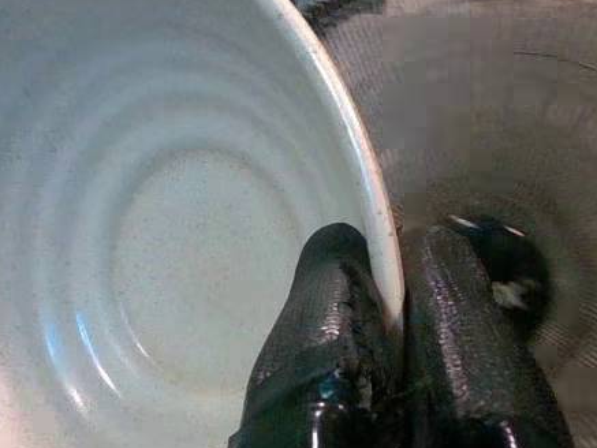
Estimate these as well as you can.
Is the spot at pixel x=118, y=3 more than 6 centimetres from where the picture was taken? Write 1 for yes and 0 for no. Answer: 1
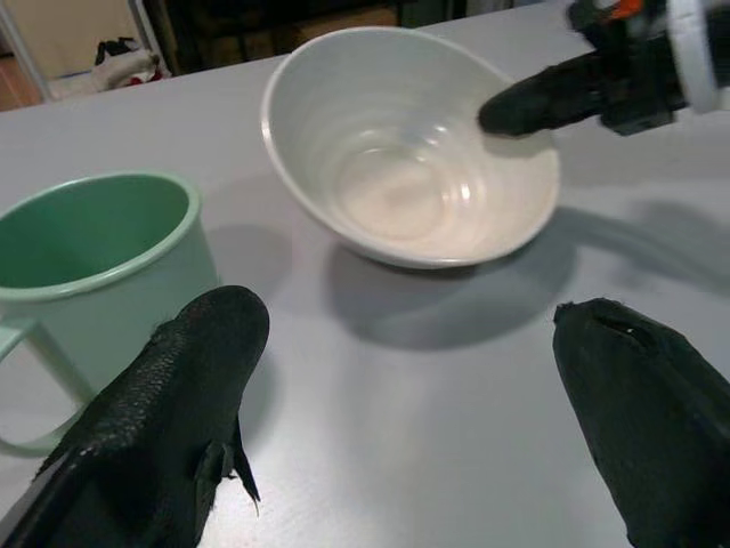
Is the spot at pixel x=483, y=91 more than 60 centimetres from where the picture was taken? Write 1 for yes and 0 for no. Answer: 0
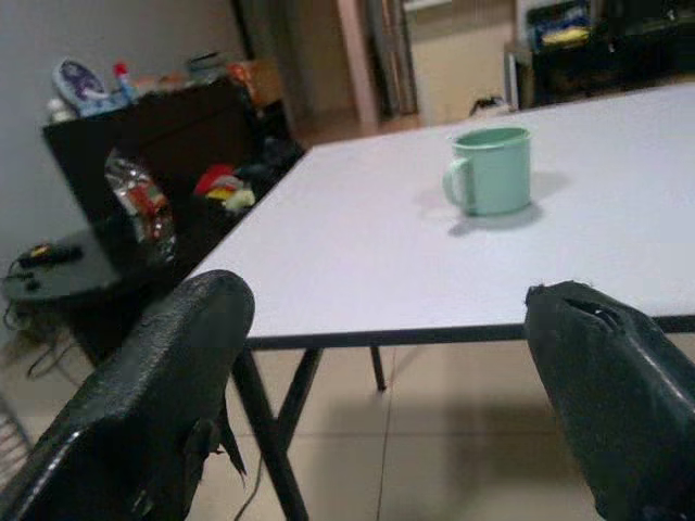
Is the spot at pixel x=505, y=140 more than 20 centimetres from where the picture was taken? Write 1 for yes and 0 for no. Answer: 1
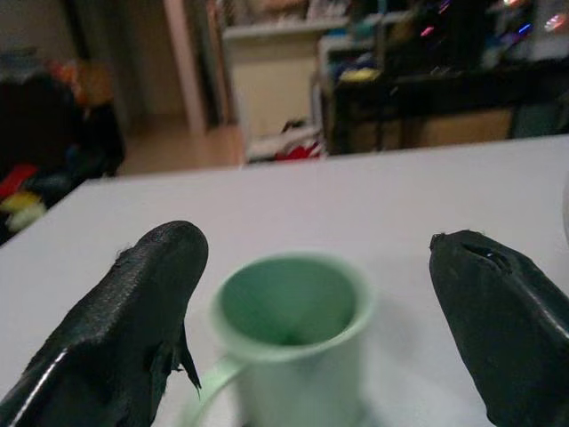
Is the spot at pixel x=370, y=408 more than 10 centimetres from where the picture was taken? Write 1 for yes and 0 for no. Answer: 1
